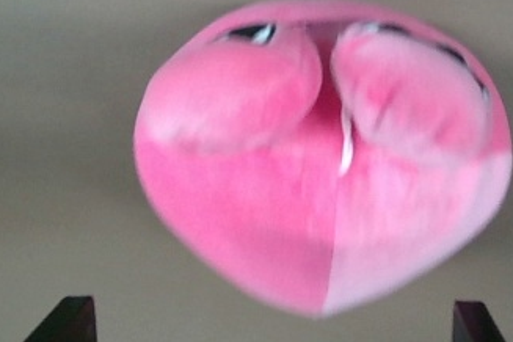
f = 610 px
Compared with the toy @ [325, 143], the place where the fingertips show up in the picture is lower.
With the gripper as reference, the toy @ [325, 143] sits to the right.
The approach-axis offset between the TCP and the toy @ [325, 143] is 5.3 centimetres.
